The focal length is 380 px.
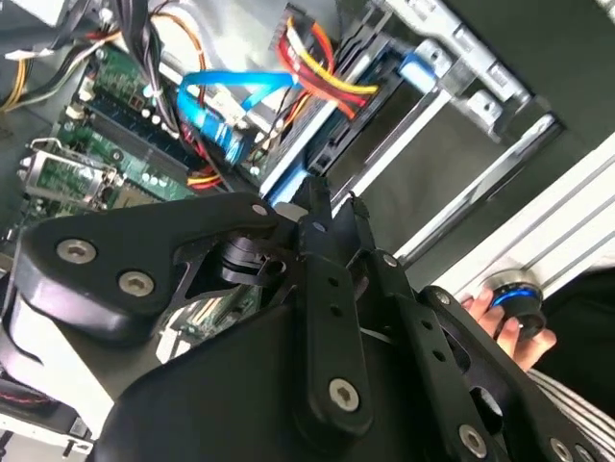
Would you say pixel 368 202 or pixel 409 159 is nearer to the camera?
pixel 409 159

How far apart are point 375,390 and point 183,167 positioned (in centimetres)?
28.9

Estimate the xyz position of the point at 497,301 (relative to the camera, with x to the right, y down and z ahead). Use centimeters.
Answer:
(21.1, 8.0, 41.8)

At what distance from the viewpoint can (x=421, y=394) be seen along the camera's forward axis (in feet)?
0.242

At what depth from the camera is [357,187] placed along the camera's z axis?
20.4 cm

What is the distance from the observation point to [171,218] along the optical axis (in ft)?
0.290

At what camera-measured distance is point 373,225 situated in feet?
1.003

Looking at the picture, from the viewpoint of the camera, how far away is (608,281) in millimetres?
700

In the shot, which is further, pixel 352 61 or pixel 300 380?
pixel 352 61

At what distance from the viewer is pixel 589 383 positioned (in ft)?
2.218

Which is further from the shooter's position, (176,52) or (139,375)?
(176,52)

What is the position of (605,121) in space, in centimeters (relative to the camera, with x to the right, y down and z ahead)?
(13.2, -4.7, 16.6)

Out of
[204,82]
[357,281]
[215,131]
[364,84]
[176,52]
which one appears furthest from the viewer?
[176,52]

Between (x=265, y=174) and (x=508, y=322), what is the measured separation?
0.325 meters

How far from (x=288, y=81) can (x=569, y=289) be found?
2.537 feet

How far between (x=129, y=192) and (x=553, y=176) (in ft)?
1.108

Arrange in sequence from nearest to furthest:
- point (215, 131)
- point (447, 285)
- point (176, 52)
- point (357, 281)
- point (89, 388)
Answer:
1. point (89, 388)
2. point (357, 281)
3. point (215, 131)
4. point (176, 52)
5. point (447, 285)

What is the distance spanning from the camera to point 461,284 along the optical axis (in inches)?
17.43

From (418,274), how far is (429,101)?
9.1 centimetres

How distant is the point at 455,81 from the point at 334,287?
137 millimetres

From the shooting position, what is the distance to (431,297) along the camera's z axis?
0.383 ft

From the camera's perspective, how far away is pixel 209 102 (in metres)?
0.296

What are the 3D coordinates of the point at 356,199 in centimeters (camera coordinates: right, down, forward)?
(2.1, -1.2, 15.5)
